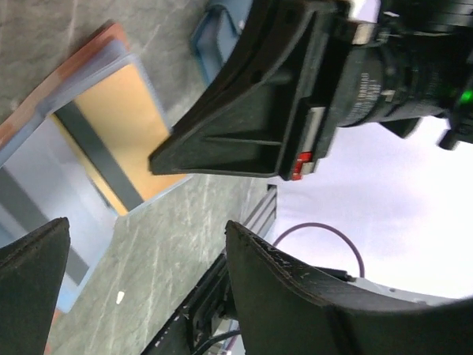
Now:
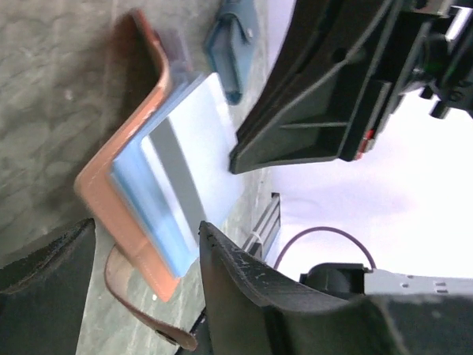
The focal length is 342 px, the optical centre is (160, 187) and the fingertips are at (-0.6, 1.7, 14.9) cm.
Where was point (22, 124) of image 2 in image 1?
out of view
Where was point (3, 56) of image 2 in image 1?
out of view
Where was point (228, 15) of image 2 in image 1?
[217, 6]
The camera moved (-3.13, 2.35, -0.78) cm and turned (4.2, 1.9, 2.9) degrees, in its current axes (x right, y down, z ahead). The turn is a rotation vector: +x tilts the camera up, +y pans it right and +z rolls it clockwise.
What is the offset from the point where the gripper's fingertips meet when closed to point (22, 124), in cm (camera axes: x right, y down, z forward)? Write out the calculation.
In image 1: out of view, so can't triangulate
Depth by eye: about 14.8 cm
Right of the camera = (x - centre x) * depth / focal length = (22 - 160) * 14.8 / 342 = -6.0 cm
Down from the camera = (y - centre y) * depth / focal length = (124 - 187) * 14.8 / 342 = -2.7 cm
Offset = (right, down, depth) - fingertips = (-6.0, -2.7, 14.8) - (-0.6, 1.7, 14.9) = (-5.4, -4.4, -0.1) cm
If I closed now, would that point be between the fingertips? no
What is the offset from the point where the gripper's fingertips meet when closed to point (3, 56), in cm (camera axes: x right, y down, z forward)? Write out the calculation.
In image 1: out of view, so can't triangulate
Depth by eye: about 13.8 cm
Right of the camera = (x - centre x) * depth / focal length = (3 - 160) * 13.8 / 342 = -6.3 cm
Down from the camera = (y - centre y) * depth / focal length = (56 - 187) * 13.8 / 342 = -5.3 cm
Offset = (right, down, depth) - fingertips = (-6.3, -5.3, 13.8) - (-0.6, 1.7, 14.9) = (-5.7, -7.0, -1.1) cm
If I closed now, would that point be between the fingertips? no
